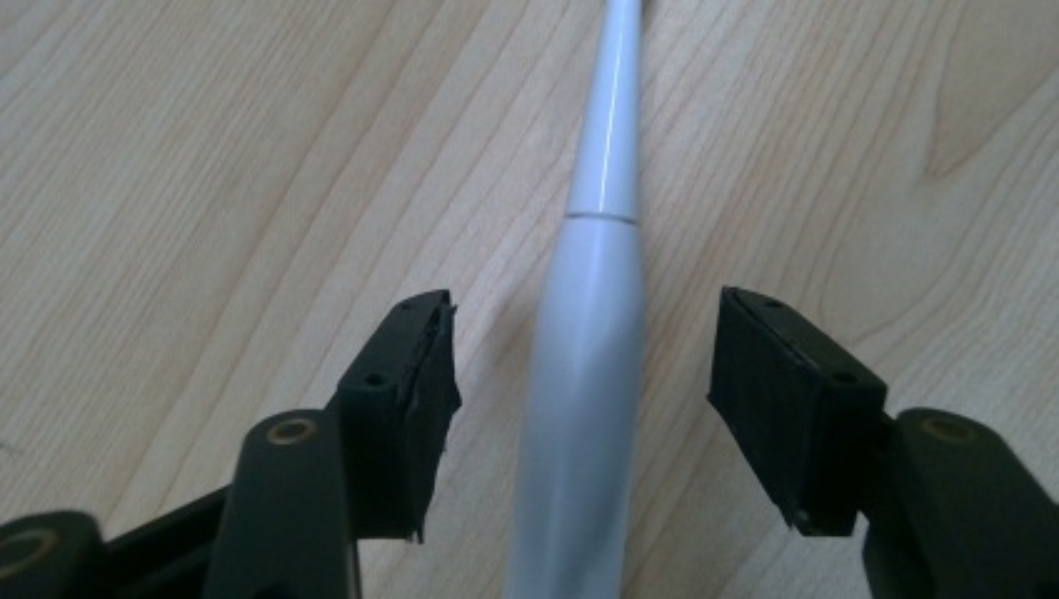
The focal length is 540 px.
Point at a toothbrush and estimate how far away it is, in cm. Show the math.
Location: (578, 430)
Edges: (544, 296), (643, 307)
Apparent size = sqrt((643 - 544)**2 + (307 - 296)**2) = 100 px
Physical size ~ 2.1 cm
Depth = focal length * physical size / apparent size = 540 * 2.1 / 100 = 11.3 cm
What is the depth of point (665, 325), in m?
0.129
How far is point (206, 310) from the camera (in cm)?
14.4
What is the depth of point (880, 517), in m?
0.067
